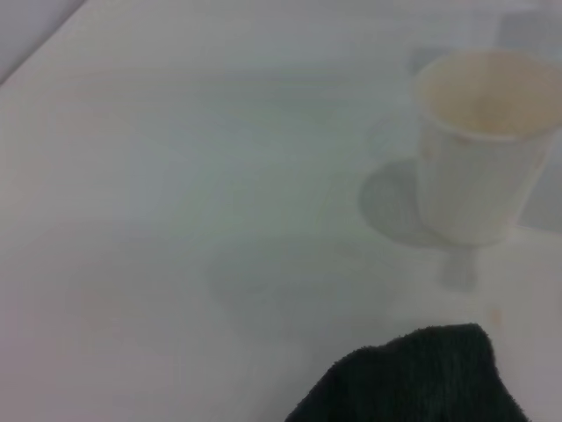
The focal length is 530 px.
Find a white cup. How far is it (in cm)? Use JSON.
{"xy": [479, 145], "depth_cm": 22.8}
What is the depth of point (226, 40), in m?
0.473
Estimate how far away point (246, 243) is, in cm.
30.4
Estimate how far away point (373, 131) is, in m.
0.367
